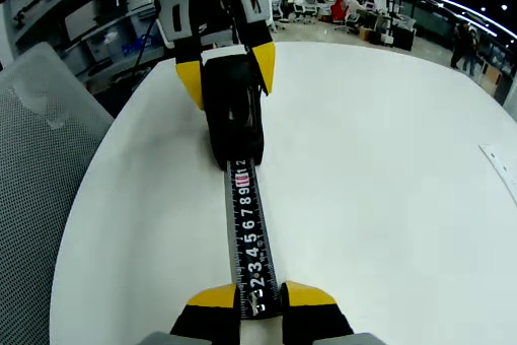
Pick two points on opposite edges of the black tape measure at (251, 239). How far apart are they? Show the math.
True span ≈ 2.4 cm
Endpoints: (231, 242), (267, 237)
Span in pixels = √((267 - 231)² + (242 - 237)²) = 36 px
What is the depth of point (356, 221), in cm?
15.3
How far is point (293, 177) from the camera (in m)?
0.182
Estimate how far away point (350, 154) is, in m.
0.198
